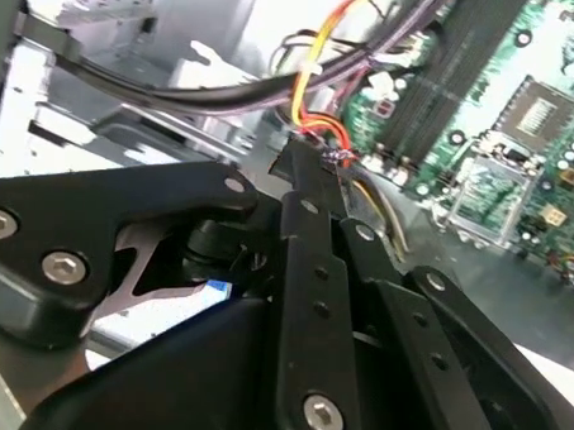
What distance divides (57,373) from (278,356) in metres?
0.032

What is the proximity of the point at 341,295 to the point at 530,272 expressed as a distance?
0.324 m

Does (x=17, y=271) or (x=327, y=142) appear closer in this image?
(x=17, y=271)

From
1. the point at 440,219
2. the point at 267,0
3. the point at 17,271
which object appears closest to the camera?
the point at 17,271

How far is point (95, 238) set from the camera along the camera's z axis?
0.263 feet

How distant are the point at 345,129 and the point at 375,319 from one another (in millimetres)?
273

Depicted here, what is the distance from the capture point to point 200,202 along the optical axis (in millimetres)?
107

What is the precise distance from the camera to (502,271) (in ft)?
1.108

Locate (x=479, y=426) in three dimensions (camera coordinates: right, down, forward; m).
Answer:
(0.028, 0.031, 0.075)

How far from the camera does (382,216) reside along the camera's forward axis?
372 mm

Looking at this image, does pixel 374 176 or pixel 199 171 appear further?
pixel 374 176

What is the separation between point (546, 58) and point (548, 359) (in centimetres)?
19.4

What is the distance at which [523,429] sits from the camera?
94mm

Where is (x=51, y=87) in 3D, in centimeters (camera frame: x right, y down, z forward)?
(-10.6, -5.7, 21.9)

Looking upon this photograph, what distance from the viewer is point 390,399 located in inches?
3.27

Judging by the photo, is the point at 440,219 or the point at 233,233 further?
the point at 440,219

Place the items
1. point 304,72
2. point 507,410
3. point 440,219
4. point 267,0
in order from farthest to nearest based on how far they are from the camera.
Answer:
point 440,219
point 267,0
point 304,72
point 507,410

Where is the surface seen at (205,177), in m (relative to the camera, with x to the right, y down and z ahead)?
(-0.019, -0.009, 0.114)

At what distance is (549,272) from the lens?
0.384 meters

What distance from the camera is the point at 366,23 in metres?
0.342

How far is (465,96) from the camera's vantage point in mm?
339

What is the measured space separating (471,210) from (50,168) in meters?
0.288

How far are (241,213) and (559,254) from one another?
34.7 centimetres
